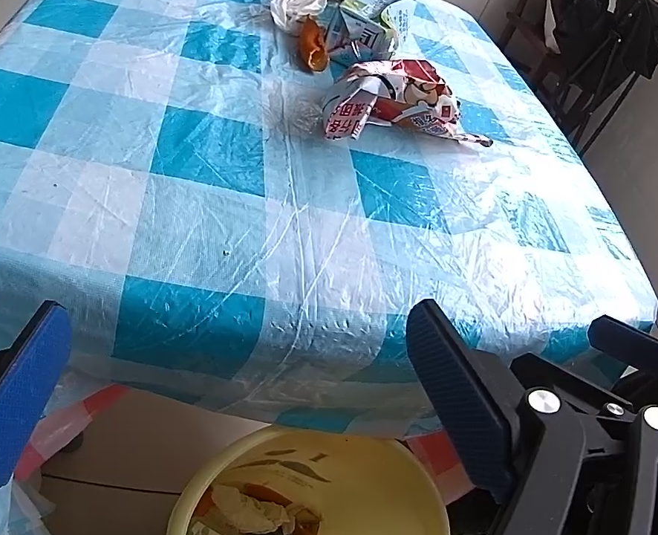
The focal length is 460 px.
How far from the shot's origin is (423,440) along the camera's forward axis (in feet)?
1.40

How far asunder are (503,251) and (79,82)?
25.6 centimetres

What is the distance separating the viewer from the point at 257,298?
17.4 cm

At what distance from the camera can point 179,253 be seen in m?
0.17

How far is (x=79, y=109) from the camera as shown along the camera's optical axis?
0.624 feet

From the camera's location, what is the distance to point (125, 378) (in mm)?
188

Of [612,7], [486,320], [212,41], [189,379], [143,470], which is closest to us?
[189,379]

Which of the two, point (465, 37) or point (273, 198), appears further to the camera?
point (465, 37)

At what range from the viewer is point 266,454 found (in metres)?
0.38

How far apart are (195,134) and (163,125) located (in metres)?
0.02

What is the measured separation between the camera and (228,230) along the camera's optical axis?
186 mm

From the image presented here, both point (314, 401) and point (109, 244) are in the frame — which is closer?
point (109, 244)

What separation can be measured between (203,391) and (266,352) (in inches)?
1.92

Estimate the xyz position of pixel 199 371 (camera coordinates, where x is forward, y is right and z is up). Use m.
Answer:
(0.185, -0.052, -0.045)

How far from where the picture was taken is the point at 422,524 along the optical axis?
348 mm

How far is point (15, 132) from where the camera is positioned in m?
0.17

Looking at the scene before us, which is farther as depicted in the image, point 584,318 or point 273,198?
point 584,318

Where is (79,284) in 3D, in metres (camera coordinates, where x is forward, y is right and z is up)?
(0.145, -0.087, -0.009)

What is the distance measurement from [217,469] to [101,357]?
151 millimetres

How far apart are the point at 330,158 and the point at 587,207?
233mm

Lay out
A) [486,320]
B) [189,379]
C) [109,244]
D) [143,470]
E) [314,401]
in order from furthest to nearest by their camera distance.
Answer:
[143,470]
[314,401]
[486,320]
[189,379]
[109,244]

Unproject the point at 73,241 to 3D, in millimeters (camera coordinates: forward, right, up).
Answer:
(152, -94, 7)

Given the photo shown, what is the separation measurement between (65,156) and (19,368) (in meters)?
0.13
